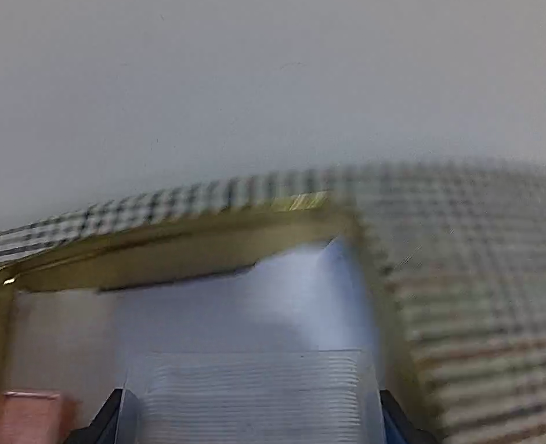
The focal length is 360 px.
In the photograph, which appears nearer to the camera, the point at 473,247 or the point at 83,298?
the point at 83,298

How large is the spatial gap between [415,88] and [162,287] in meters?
0.20

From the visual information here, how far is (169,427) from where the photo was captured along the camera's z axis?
0.293 ft

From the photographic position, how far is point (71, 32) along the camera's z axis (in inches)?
6.37

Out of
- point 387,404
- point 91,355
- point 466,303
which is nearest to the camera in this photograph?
point 387,404

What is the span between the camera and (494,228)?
0.22 metres

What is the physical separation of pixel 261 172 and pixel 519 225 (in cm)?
19.7

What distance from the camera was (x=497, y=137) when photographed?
0.25 m

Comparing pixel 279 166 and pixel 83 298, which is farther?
pixel 279 166

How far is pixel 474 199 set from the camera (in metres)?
0.24

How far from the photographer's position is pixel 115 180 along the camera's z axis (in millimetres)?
246

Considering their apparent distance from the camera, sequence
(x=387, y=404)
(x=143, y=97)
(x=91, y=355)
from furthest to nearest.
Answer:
(x=143, y=97) → (x=91, y=355) → (x=387, y=404)

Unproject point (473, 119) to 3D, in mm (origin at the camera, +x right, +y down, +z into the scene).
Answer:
(153, -87, 240)

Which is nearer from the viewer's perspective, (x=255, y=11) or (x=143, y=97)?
(x=255, y=11)

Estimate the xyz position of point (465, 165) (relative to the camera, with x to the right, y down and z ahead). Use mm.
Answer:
(160, -55, 269)

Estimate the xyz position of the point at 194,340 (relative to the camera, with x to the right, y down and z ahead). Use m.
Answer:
(-0.038, 0.057, 0.164)

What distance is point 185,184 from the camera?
26.0 centimetres

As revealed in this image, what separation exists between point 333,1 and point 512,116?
172 millimetres

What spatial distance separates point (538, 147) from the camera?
0.26m

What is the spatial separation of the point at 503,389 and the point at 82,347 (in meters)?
0.22

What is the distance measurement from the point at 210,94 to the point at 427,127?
0.511 ft

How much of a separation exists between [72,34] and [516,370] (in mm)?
307

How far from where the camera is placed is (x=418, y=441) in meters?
0.08
